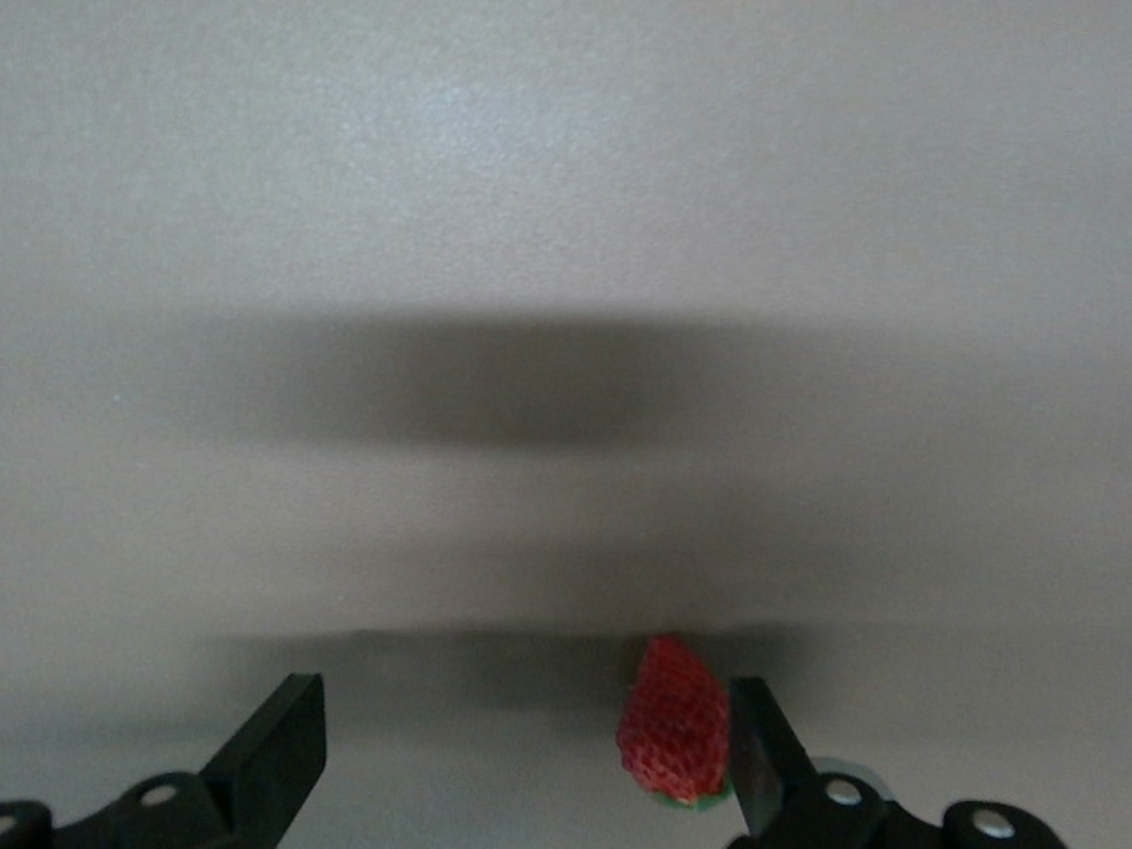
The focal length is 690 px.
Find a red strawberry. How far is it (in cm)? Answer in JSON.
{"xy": [674, 720], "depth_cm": 15.3}
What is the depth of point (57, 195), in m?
0.136
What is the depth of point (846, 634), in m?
0.177
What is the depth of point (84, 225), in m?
0.138
